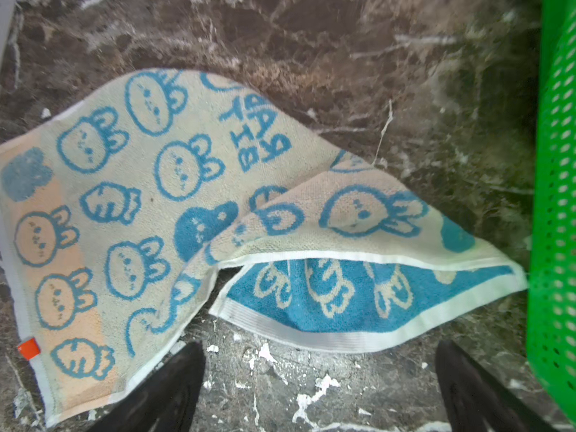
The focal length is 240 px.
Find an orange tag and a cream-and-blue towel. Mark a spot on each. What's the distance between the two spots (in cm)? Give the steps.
Orange tag: pixel (33, 348), depth ≈ 23.4 cm
Cream-and-blue towel: pixel (172, 182), depth ≈ 21.8 cm
Difference across the image ≈ 20.8 cm
Depth difference = 23.4 - 21.8 = 1.6 cm
Distance = √(difference across the image² + depth difference²) = √(20.8² + 1.6²) = 20.9 cm
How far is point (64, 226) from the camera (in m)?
0.232
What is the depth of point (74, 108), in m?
0.232
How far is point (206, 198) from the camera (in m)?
0.214
